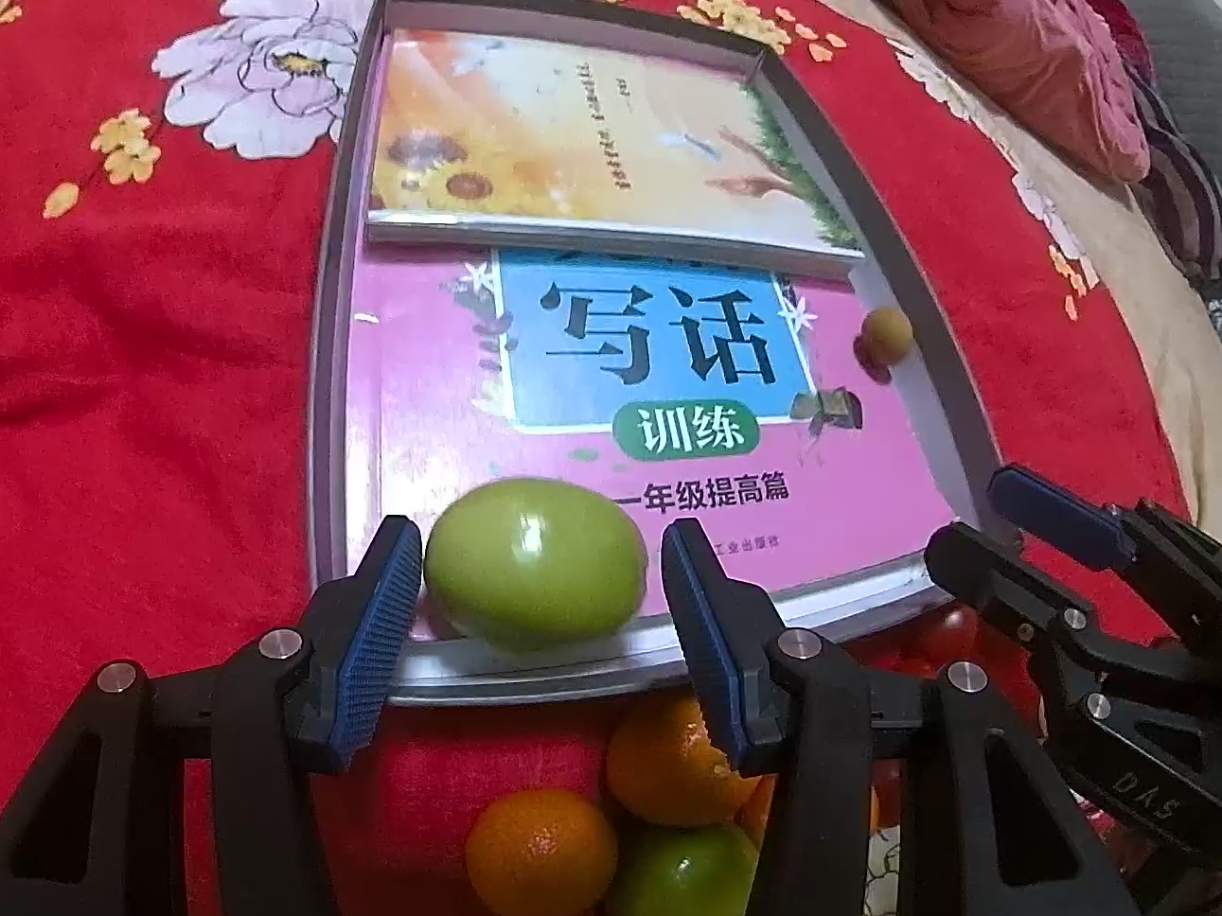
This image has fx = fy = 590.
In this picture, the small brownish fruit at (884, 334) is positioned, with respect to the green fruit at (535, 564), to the right.
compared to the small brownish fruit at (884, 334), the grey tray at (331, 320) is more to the left in this shot.
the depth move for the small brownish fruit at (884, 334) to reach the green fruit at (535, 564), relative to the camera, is closer
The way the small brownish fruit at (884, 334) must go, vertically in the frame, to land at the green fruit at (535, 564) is down.
